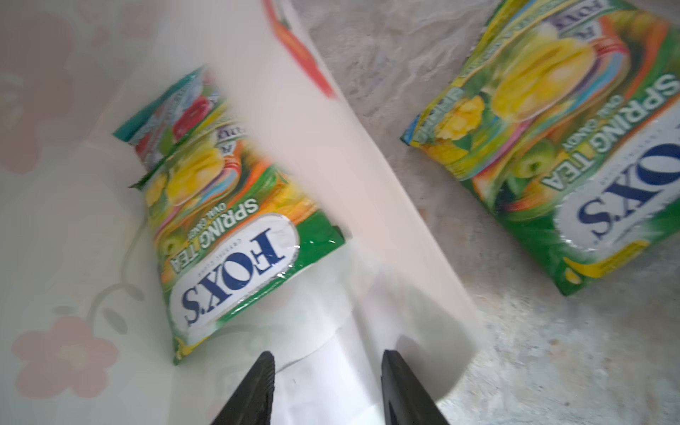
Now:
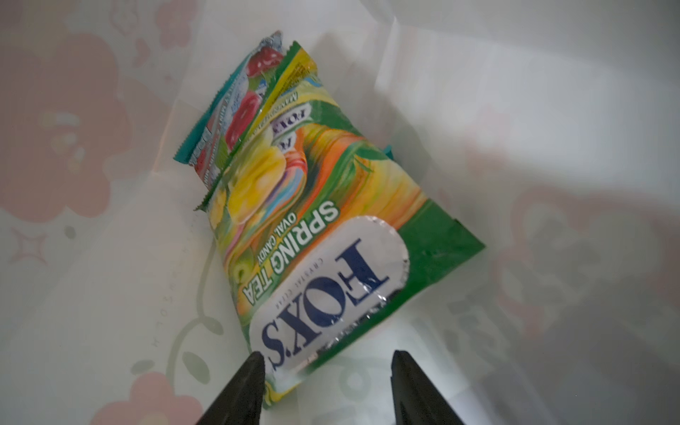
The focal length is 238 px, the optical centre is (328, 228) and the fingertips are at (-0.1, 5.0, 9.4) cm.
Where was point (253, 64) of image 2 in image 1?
[209, 75]
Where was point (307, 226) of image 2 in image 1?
[233, 214]
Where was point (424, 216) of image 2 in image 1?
[314, 219]
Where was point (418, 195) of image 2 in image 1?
[313, 205]
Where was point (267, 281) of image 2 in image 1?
[193, 254]
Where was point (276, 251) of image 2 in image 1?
[205, 231]
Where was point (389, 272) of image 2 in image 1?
[285, 253]
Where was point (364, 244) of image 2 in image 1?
[272, 232]
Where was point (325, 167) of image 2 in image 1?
[254, 173]
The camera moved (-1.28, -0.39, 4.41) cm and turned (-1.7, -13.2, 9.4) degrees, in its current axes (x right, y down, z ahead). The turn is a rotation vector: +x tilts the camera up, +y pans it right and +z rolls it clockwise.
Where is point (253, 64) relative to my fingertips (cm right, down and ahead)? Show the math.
In image 1: (209, 75)
Lens distortion: small
Corrected for the turn = (209, 75) rotated by (1.7, 13.2, -9.4) degrees = (248, 95)
Shift in y = 95 - 64 = 31 px
Pixels from centre = 95 - 228 = -133 px
Depth = (focal length * move down - pixels from centre * move ahead) / shift = (238 * (-0.39) - (-133) * 4.41) / 31 = (-92.82 - (-586.53)) / 31 = 493.71 / 31 = 15.9 cm
Right of the camera ≈ -5.0 cm
Down from the camera ≈ -10.2 cm
From the fingertips = (right, down, depth) - fingertips = (-5.0, -10.2, 15.9) - (-0.1, 5.0, 9.4) = (-4.9, -15.2, 6.5) cm
If I closed now, would that point be between the fingertips? no
